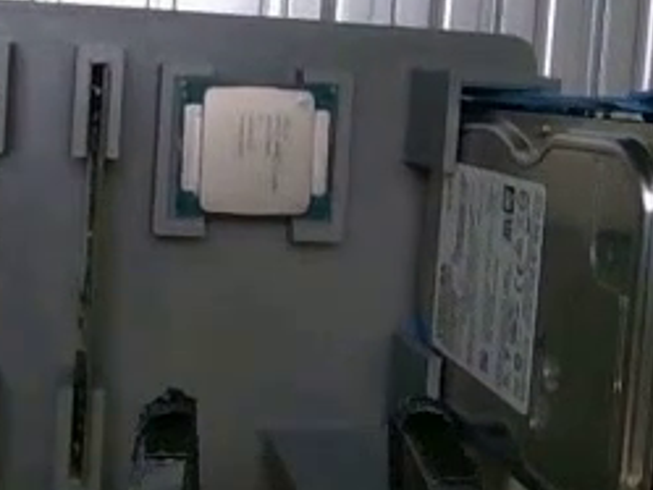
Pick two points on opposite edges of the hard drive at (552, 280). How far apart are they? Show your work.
Actual span ≈ 9.5 cm
Edges: (535, 482), (567, 117)
Span in the image = √((567 − 535)² + (482 − 117)²) = 366 px
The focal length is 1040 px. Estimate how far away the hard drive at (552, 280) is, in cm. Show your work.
Depth = focal length × actual span ÷ span in the image = 1040 × 9.5 ÷ 366 = 27.0 cm
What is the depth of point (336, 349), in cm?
36.3
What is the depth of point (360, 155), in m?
0.361
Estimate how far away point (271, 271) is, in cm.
35.8
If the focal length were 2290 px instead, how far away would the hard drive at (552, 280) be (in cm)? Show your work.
Depth = focal length × actual span ÷ span in the image = 2290 × 9.5 ÷ 366 = 59.4 cm
